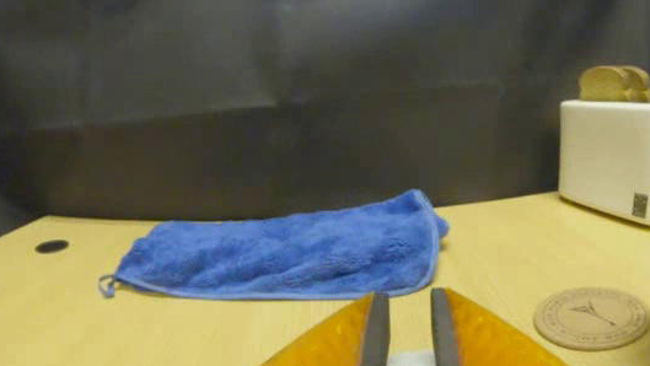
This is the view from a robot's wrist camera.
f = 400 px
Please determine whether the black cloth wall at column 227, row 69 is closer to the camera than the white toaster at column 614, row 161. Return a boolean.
False
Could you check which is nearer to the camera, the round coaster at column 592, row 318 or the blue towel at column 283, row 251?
The round coaster.
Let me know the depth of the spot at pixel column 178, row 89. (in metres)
0.555 metres.
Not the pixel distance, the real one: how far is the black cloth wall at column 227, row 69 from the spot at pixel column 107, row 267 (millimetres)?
354 millimetres.
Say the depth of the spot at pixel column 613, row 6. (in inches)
19.9 inches.
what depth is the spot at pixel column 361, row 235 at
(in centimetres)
42.1 centimetres.
